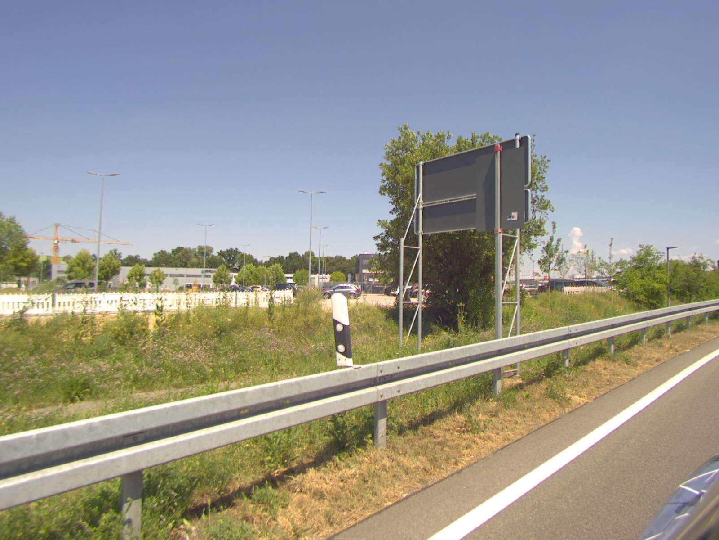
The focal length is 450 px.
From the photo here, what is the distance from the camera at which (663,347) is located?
9102 mm

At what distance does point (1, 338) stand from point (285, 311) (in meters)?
7.56

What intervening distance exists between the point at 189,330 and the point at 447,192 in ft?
26.4

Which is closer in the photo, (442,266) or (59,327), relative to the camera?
(59,327)

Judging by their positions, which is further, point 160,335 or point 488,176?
point 160,335

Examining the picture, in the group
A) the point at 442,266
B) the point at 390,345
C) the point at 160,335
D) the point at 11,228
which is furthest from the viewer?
the point at 11,228

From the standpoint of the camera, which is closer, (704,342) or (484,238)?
(704,342)

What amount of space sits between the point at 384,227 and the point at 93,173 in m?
28.5

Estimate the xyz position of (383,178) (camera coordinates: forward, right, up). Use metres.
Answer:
(19.24, 1.04, 3.79)

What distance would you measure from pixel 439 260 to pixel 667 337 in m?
9.88

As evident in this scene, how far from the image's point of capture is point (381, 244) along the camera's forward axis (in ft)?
59.9

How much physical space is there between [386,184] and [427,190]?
11.4m

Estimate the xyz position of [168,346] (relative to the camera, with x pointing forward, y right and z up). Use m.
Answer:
(11.25, -4.92, -1.89)

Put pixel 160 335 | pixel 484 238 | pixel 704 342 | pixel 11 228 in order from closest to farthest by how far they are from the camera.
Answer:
1. pixel 704 342
2. pixel 160 335
3. pixel 484 238
4. pixel 11 228

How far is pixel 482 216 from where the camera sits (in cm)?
546

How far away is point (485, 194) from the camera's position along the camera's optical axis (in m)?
5.45

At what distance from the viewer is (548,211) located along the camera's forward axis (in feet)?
56.8

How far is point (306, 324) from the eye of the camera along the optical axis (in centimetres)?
1487

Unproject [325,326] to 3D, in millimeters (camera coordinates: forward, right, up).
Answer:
(14931, -1164, -1805)

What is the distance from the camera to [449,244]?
1601 centimetres

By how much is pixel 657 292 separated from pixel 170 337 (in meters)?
33.8

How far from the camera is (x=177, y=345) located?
11.2 m

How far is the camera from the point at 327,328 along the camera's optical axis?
14.8m
